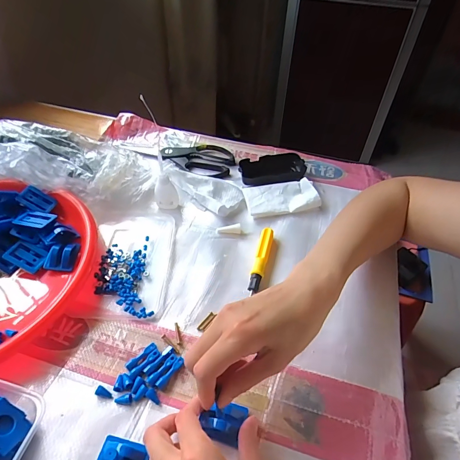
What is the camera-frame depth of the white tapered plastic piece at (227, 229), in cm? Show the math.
Edge pixels: (216, 232), (241, 227)
Actual span across the line of sight ≈ 3.6 cm
Apparent span = √((241 - 216)² + (232 - 227)²) = 25 px
Focal length ≈ 330 px
Depth = focal length · actual span / apparent span = 330 · 3.6 / 25 = 47.5 cm
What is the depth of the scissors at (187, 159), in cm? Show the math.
Edge pixels: (127, 146), (230, 166)
Actual span across the line of sight ≈ 18.8 cm
Apparent span = √((230 - 127)² + (166 - 146)²) = 105 px
Depth = focal length · actual span / apparent span = 330 · 18.8 / 105 = 59.1 cm
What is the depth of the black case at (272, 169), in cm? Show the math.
Edge pixels: (240, 173), (305, 165)
Actual span across the line of sight ≈ 10.9 cm
Apparent span = √((305 - 240)² + (173 - 165)²) = 65 px
Depth = focal length · actual span / apparent span = 330 · 10.9 / 65 = 55.3 cm
